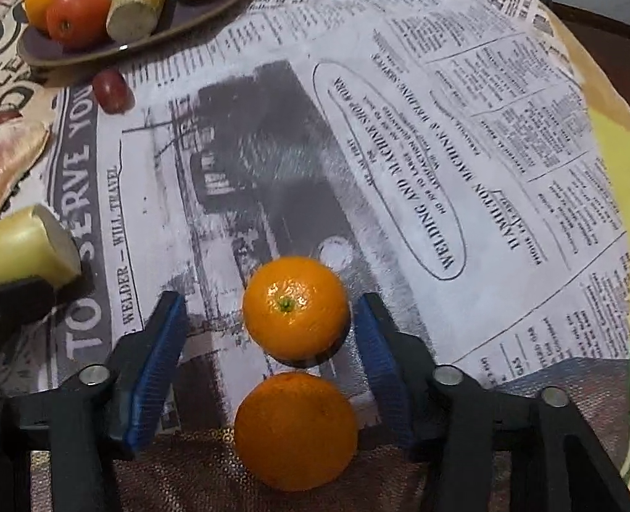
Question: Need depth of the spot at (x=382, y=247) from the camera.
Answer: 14 centimeters

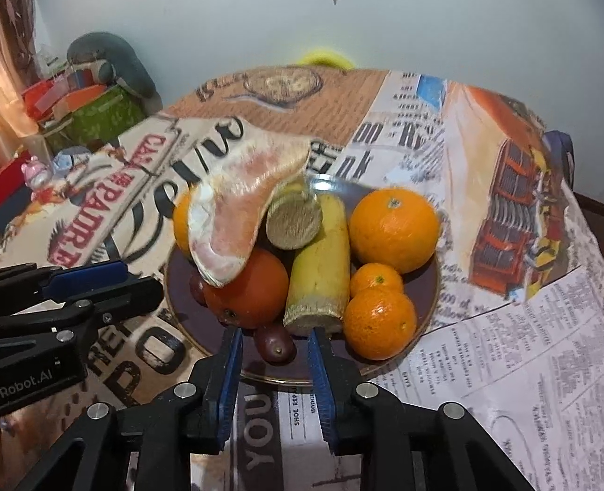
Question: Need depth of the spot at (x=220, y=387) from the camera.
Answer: 7 centimeters

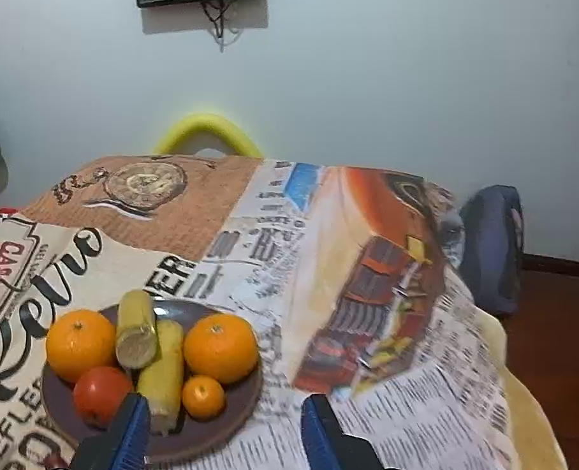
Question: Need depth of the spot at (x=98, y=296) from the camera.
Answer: 41 centimeters

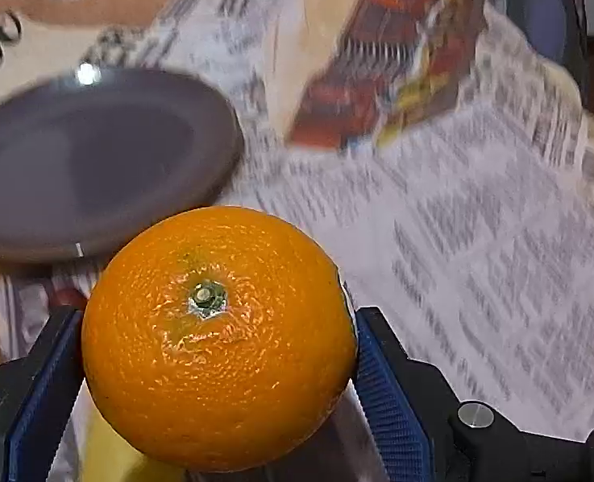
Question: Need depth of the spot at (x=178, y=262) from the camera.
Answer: 10 centimeters

